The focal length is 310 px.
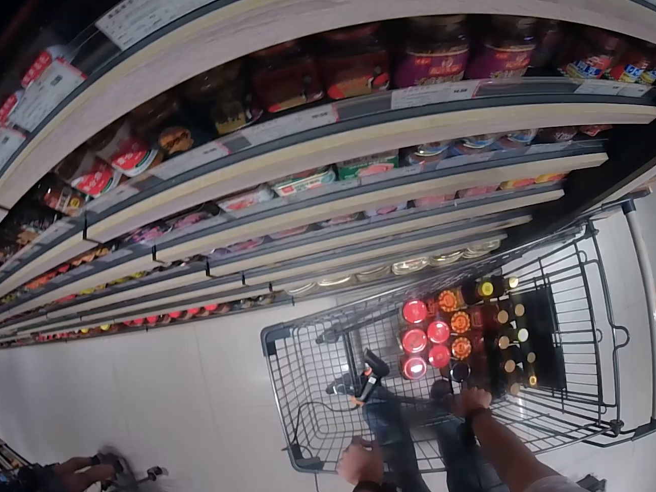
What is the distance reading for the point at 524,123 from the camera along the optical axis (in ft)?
0.94

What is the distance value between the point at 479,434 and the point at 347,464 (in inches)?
10.98

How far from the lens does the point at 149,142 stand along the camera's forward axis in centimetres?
29.9

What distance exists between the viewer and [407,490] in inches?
22.06

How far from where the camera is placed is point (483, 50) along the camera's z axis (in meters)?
0.23

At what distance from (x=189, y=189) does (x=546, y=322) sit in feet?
2.51

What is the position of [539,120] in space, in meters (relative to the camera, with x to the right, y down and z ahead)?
(0.240, -0.149, 0.278)

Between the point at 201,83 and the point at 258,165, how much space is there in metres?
0.11

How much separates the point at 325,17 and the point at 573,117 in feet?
1.07

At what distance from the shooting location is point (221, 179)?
0.32m

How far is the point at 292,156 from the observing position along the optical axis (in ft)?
1.01

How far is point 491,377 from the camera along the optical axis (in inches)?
26.96

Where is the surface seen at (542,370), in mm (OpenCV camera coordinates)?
(528, 310, 594)

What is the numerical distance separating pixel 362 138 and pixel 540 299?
2.004 feet

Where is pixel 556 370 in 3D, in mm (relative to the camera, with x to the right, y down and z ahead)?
(542, 297, 553)

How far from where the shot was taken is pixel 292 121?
11.45 inches

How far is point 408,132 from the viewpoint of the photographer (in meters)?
0.29

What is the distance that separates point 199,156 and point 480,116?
30.1cm
